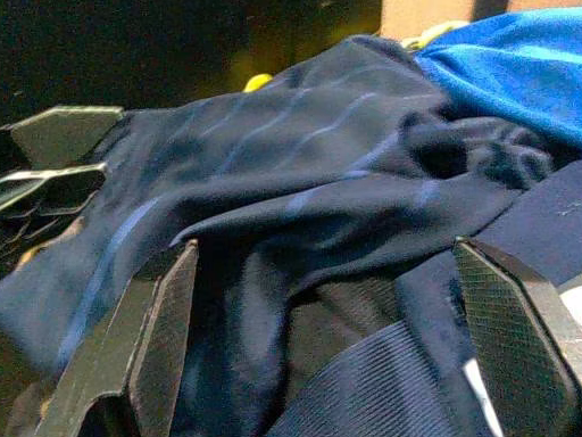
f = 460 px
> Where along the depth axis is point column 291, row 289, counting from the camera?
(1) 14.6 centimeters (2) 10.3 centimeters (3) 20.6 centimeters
1
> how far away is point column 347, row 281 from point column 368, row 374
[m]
0.031 meters
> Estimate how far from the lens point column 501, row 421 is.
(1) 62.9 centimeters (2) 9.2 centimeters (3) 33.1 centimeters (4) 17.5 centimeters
2
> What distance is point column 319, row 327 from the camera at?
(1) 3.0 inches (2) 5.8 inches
2
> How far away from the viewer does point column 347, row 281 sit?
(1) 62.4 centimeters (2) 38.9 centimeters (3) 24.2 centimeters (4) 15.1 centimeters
4
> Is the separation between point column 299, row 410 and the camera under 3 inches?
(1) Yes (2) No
2
